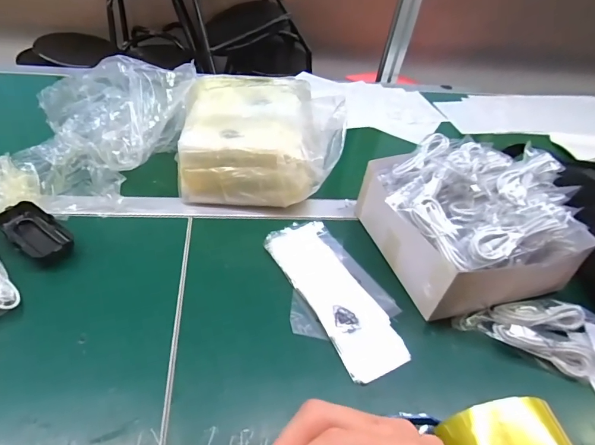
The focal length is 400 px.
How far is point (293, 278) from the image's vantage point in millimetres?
502

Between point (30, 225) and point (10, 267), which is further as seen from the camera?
point (30, 225)

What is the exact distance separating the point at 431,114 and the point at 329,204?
40.8cm

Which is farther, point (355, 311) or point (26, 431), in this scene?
point (355, 311)

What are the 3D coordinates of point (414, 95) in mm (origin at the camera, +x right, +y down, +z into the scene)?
(267, -294, 930)

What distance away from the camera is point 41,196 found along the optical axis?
53.0 cm

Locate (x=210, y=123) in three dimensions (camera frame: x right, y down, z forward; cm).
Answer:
(-12.4, -14.1, 54.8)

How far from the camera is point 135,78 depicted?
1.722 ft

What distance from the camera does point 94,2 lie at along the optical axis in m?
1.978

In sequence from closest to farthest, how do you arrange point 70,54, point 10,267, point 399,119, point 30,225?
point 10,267, point 30,225, point 399,119, point 70,54

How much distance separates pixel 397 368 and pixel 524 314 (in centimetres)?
16.9

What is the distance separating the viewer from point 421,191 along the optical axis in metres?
0.491

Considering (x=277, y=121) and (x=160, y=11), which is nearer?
(x=277, y=121)

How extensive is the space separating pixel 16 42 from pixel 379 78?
6.562ft

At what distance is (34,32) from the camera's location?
1.936 m

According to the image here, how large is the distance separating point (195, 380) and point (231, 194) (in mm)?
255

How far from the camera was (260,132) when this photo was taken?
0.533 metres

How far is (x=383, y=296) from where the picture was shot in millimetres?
515

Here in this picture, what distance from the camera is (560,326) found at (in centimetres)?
49.8

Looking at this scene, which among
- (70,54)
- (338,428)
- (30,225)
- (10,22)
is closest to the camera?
(338,428)

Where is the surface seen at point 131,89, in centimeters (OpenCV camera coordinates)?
(-22.6, -18.2, 51.7)

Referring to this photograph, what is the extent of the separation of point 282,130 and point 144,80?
0.206 metres

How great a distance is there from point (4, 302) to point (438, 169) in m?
0.522
